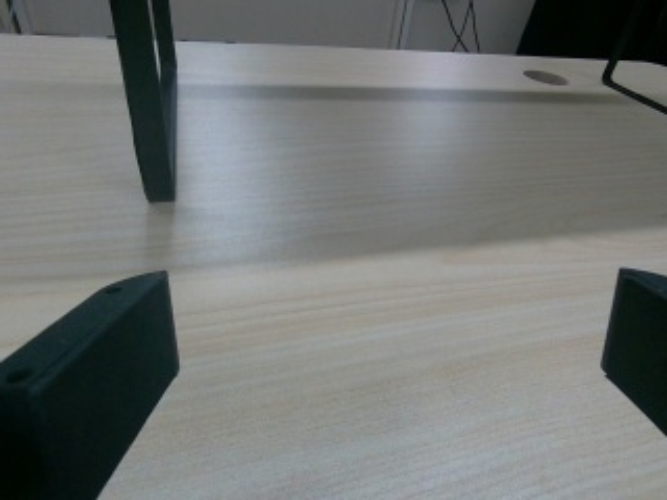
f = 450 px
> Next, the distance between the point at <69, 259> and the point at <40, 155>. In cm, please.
My estimate is 12.2 centimeters.
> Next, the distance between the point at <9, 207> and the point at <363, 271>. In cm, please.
My estimate is 20.4 centimeters.
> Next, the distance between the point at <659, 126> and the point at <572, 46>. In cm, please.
My estimate is 92.1 centimeters.
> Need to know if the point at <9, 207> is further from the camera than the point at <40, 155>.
Nope.
